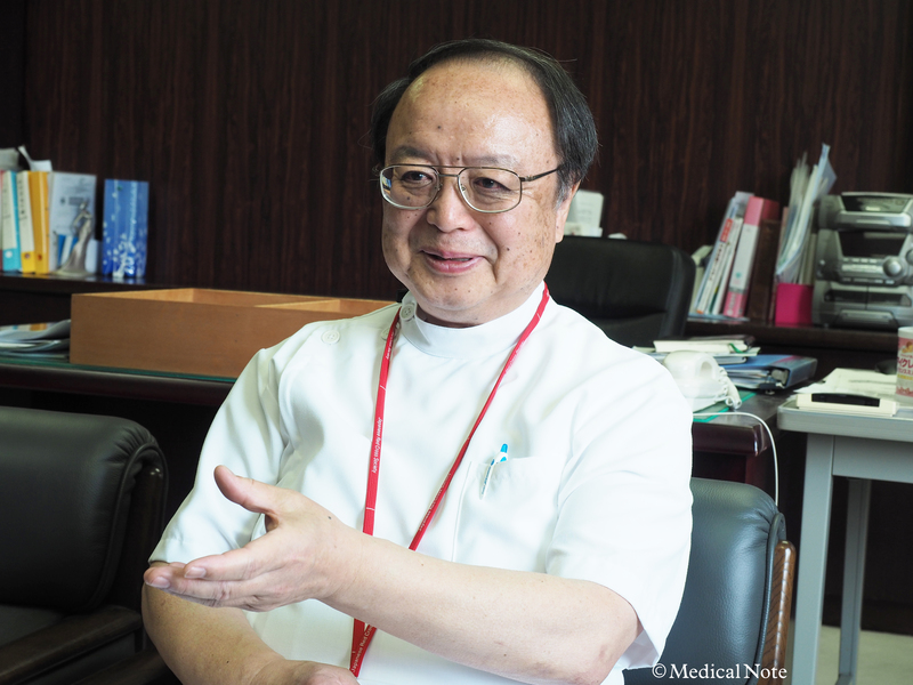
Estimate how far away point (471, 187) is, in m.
1.349
